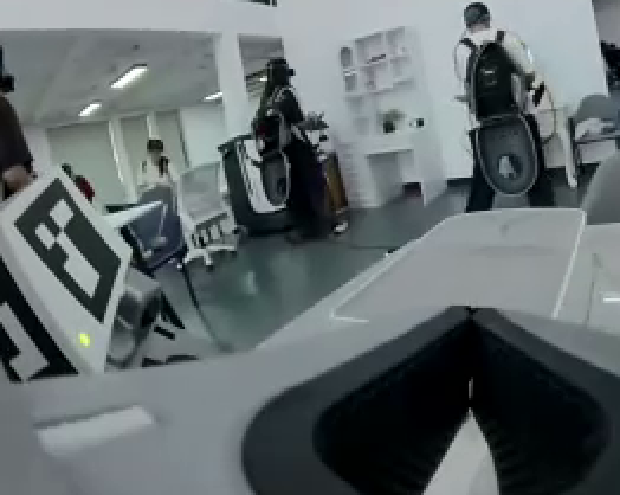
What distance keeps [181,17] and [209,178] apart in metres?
1.965

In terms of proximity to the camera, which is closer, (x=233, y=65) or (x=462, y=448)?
(x=462, y=448)

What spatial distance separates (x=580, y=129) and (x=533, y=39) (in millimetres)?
1028

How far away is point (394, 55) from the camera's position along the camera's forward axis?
337.9 cm

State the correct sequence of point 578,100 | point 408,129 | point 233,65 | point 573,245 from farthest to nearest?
1. point 233,65
2. point 408,129
3. point 578,100
4. point 573,245

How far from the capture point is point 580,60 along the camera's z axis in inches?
88.05

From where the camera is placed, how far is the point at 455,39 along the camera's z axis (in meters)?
2.931

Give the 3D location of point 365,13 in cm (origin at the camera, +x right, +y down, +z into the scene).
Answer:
(43.5, -253.3, 344.2)

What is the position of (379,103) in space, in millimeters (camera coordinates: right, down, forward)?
(706, -1593, 3811)

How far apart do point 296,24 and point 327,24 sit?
0.526 metres

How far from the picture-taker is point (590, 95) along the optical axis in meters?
2.263

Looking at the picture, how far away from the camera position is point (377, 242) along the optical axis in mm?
2915

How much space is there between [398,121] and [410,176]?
0.652 metres

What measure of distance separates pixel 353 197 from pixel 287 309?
6.572 ft

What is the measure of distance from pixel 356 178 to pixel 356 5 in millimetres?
1969

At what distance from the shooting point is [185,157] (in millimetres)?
7755

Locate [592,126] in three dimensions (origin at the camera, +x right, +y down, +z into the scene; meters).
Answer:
(2.232, -0.884, 2.160)

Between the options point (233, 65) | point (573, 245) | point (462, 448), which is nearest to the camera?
point (462, 448)

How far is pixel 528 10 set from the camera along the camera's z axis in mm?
2344

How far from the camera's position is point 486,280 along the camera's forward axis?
310 mm

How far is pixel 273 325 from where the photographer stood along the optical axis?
2.234 meters

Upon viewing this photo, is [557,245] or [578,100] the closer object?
[557,245]
